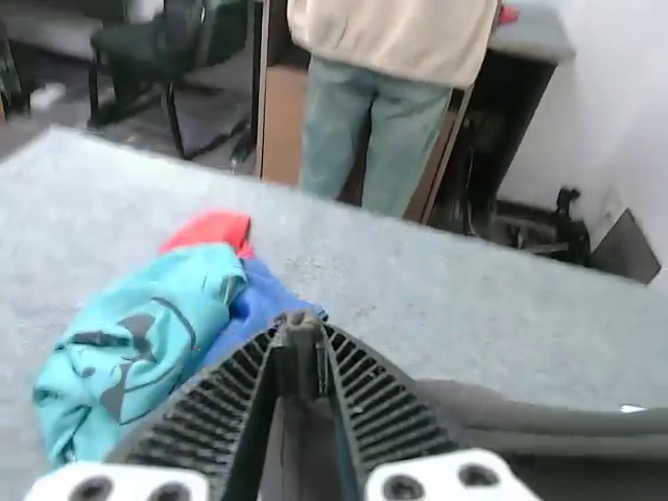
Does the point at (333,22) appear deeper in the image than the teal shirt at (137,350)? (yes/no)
Yes.
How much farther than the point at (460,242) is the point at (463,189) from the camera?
1239 millimeters.
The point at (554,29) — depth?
1387 millimeters.
